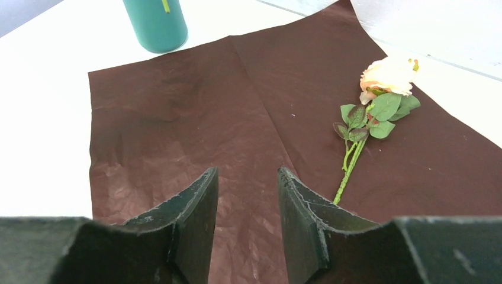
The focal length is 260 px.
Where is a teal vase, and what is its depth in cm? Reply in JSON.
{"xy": [155, 15], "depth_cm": 42.8}
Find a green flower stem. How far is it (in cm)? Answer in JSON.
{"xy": [360, 143], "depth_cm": 36.0}
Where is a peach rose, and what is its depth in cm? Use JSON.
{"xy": [388, 76], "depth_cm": 37.0}
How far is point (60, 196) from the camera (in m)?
0.346
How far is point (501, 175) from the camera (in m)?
0.332
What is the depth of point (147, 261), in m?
0.052
